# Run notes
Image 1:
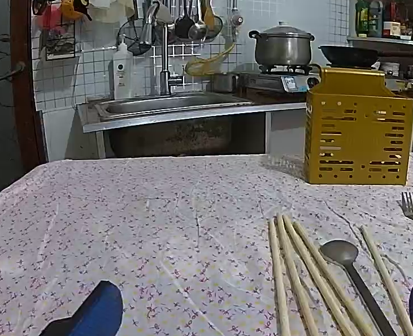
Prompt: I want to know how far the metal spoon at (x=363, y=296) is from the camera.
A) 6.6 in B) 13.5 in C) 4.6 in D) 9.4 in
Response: D

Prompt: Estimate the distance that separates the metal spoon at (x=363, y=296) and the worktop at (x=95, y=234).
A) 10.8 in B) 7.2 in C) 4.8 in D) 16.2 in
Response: A

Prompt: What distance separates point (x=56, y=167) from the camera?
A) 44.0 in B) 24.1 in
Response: B

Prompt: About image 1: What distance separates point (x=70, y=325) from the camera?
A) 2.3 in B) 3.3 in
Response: B

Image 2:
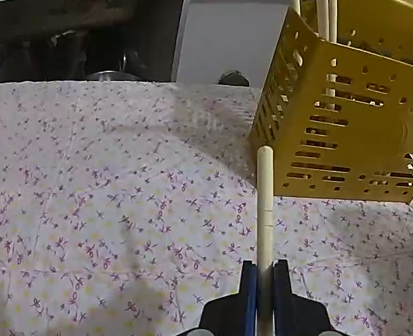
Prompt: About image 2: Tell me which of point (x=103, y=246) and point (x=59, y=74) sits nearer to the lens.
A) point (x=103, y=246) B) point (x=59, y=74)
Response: A

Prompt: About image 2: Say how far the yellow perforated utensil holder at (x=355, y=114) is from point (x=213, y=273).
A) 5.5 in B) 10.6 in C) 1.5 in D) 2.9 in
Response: A

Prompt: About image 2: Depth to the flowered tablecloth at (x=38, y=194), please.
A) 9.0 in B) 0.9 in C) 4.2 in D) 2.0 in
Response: A

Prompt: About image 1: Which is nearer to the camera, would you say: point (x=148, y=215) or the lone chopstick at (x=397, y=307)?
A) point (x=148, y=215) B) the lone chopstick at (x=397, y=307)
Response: B

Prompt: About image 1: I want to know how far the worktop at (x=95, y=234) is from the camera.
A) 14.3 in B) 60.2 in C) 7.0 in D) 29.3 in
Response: A

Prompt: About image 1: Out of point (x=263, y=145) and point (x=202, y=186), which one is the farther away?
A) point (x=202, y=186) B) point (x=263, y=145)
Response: B

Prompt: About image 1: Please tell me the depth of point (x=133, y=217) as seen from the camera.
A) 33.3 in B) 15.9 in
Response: B

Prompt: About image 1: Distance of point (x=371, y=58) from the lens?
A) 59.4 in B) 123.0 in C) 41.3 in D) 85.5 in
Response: A

